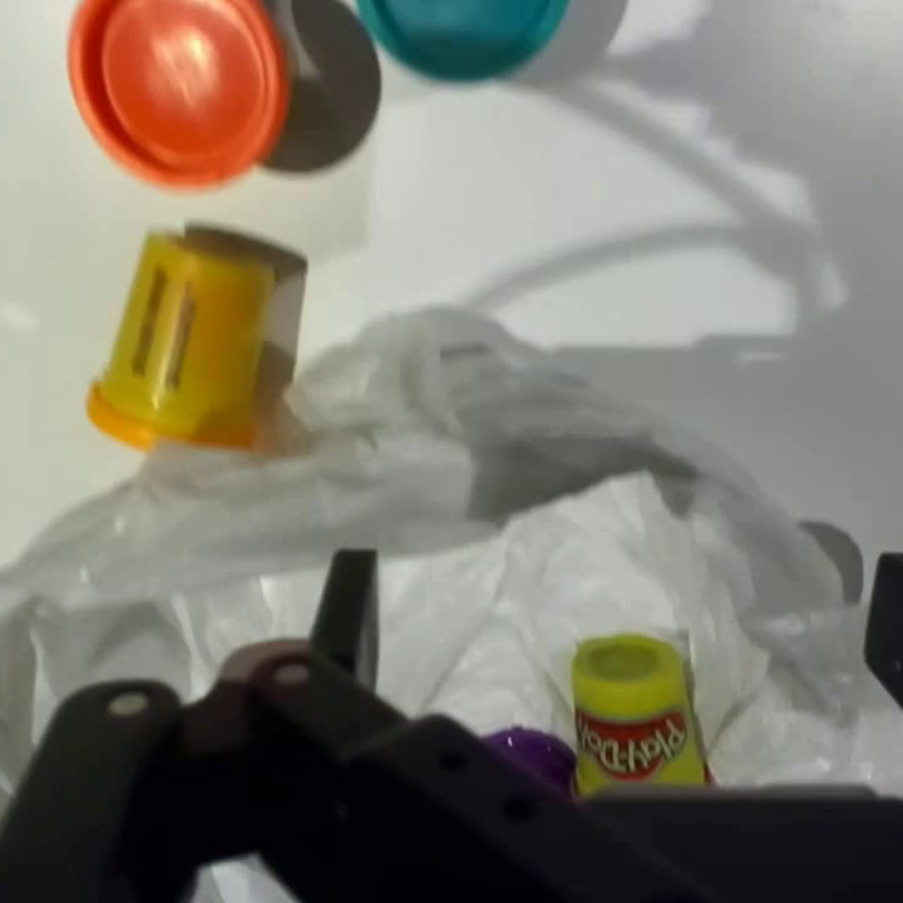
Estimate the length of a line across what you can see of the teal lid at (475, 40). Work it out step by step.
Physical span ≈ 3.9 cm
Opposite edges: (376, 40), (548, 40)
Apparent span = 548 − 376 = 172 px
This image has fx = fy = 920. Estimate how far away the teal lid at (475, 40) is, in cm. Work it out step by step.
Distance = focal length × physical span / apparent span = 920 × 3.9 / 172 = 20.9 cm
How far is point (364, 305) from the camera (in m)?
0.294
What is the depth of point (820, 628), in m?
0.256
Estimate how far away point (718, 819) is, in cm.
9.2
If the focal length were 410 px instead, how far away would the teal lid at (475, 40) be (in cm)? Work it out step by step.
Distance = focal length × physical span / apparent span = 410 × 3.9 / 172 = 9.3 cm
